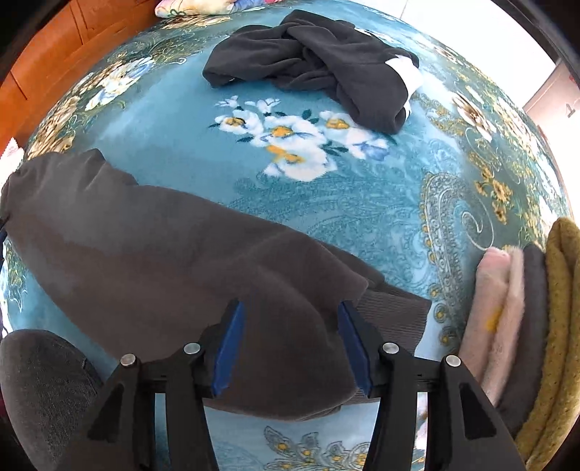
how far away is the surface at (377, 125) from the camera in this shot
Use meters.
Roughly 0.242 m.
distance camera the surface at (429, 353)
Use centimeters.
17.6 cm or so.
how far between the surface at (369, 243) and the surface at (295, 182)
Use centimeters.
Best guess: 9.7 cm.
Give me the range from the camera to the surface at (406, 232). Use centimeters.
The depth is 21.3 cm.
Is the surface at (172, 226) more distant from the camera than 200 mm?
No.
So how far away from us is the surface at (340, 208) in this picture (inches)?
Roughly 8.5 in from the viewpoint.
